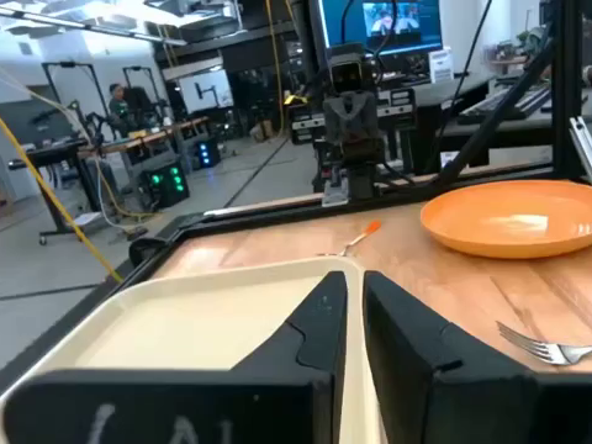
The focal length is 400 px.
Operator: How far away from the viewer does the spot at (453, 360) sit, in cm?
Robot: Approx. 6.0 centimetres.
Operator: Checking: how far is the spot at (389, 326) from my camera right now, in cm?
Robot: Approx. 7.7 centimetres.
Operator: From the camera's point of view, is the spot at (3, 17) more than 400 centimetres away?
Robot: Yes.
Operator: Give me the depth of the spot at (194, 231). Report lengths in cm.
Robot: Approx. 80.9 centimetres.
